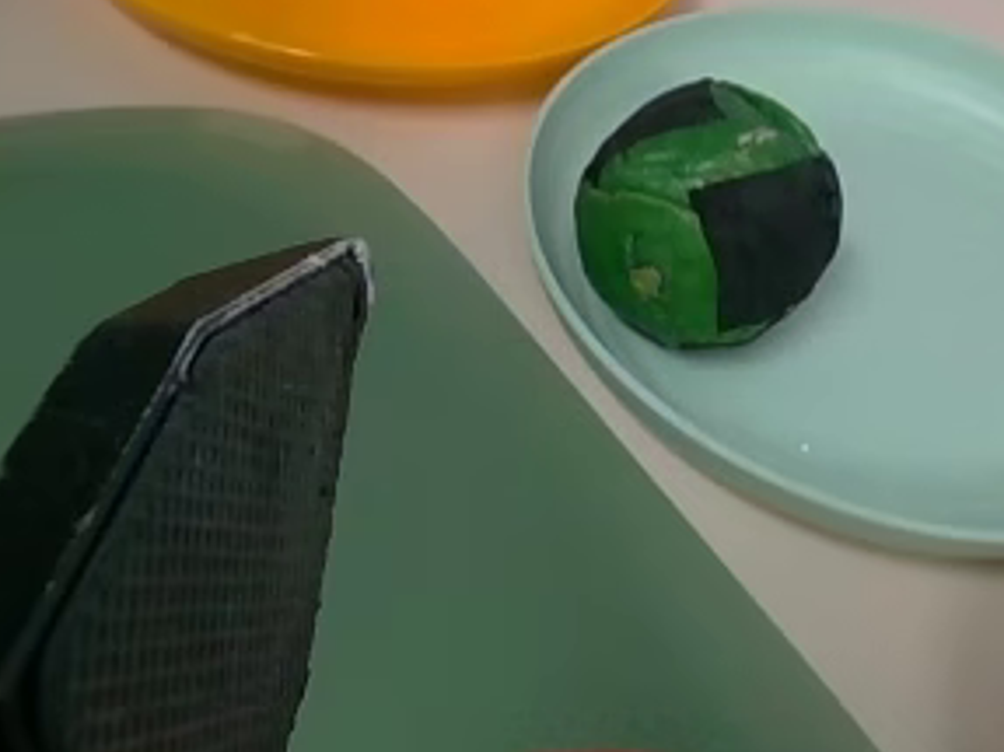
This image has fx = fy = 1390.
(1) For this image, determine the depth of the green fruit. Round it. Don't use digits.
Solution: Thirty centimetres.
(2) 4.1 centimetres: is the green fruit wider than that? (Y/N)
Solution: Y.
